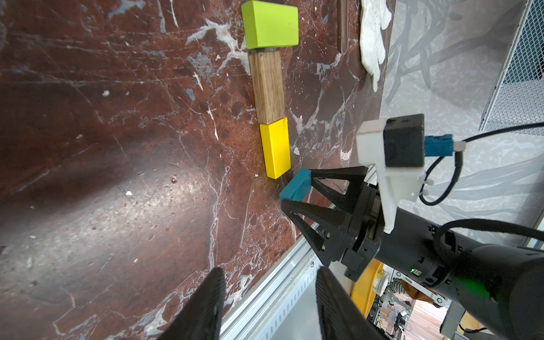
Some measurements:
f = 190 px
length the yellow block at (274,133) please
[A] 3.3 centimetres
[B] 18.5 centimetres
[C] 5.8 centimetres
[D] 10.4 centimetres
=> C
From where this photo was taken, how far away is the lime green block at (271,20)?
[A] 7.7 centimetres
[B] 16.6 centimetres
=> B
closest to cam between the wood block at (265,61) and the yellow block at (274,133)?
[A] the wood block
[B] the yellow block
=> A
